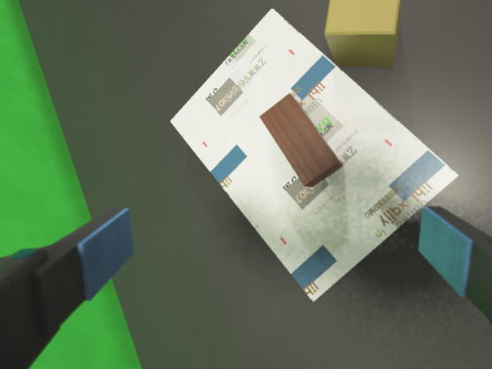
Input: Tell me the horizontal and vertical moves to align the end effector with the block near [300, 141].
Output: 1.7 cm right, 1.5 cm up.
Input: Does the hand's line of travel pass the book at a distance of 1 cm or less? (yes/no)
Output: No.
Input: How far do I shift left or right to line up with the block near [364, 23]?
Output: 6.1 cm right.
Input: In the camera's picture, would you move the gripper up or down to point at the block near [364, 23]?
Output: Up.
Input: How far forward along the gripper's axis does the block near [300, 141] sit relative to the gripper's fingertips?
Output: 11.7 cm.
